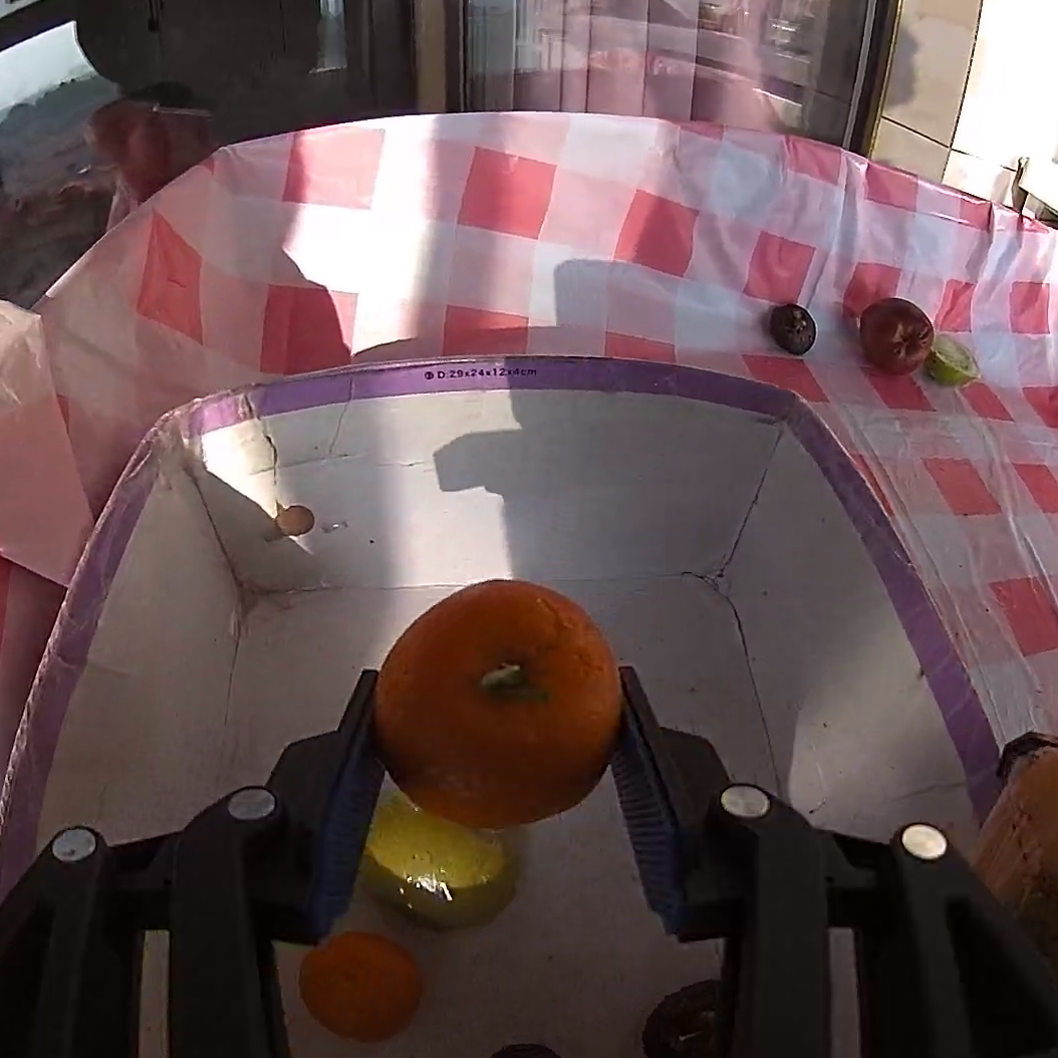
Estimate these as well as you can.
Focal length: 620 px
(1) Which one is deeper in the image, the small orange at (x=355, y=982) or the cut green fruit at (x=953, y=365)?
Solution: the cut green fruit
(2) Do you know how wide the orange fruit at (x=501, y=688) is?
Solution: 0.041 meters
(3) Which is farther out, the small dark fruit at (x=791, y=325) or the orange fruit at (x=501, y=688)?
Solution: the small dark fruit
